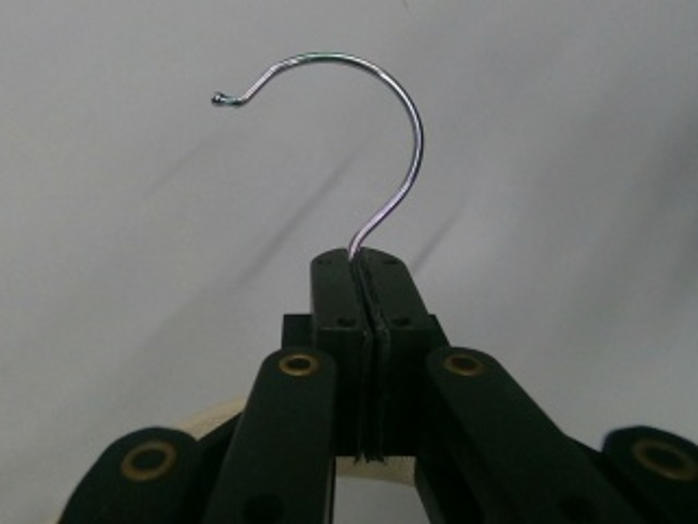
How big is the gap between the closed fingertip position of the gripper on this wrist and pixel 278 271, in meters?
0.05

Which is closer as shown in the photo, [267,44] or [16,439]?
[16,439]

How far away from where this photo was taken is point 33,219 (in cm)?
15.5

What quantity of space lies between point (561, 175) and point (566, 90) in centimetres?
4.3

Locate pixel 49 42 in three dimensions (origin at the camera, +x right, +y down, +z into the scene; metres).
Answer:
(-0.131, -0.096, 0.193)

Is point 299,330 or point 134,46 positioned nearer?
point 299,330

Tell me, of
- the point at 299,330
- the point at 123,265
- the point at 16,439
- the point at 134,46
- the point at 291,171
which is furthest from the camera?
the point at 134,46

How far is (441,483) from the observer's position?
7.1 cm

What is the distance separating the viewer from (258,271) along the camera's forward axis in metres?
0.15

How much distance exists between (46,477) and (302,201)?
0.11m

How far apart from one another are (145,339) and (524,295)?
12.0 centimetres

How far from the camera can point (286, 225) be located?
161mm

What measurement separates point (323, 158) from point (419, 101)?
4.7 centimetres

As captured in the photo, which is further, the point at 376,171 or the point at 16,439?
the point at 376,171

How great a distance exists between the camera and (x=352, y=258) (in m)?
0.11

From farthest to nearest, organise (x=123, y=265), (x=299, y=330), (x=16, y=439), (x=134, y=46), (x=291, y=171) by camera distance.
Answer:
1. (x=134, y=46)
2. (x=291, y=171)
3. (x=123, y=265)
4. (x=16, y=439)
5. (x=299, y=330)

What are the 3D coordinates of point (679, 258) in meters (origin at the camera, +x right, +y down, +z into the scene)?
(0.109, -0.001, 0.166)

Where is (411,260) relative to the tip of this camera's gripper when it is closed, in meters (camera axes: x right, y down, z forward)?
(0.020, -0.007, 0.046)

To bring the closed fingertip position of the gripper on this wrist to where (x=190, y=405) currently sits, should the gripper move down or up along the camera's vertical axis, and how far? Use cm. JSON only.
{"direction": "down", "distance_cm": 3.5}

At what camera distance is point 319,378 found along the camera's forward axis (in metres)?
0.07

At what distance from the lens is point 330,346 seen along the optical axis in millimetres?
79

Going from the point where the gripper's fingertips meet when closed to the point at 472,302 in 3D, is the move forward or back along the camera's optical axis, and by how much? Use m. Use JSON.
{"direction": "forward", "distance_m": 0.041}

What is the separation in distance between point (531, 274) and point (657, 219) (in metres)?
0.05

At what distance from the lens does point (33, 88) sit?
7.13 inches

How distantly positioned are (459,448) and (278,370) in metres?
0.03

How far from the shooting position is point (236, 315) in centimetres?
14.6

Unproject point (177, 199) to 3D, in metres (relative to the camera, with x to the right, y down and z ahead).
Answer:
(-0.061, -0.022, 0.163)
